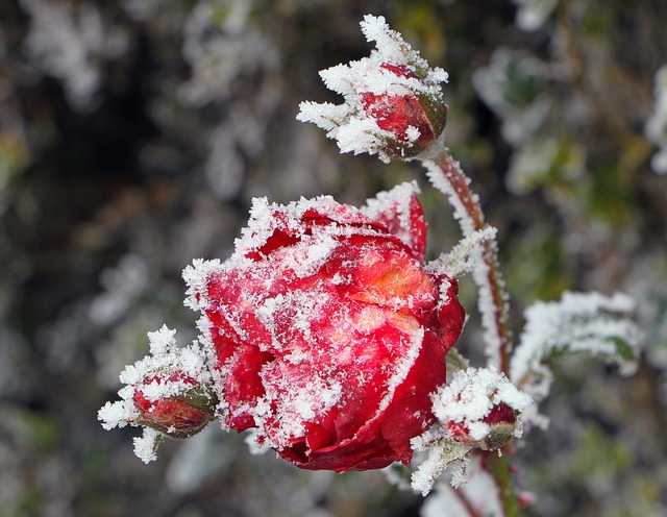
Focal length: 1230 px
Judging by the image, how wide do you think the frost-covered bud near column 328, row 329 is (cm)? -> approx. 5.6 centimeters
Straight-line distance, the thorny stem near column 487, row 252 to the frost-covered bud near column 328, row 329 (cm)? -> approx. 5.9 centimeters
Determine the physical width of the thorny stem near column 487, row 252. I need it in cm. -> approx. 0.4 centimeters
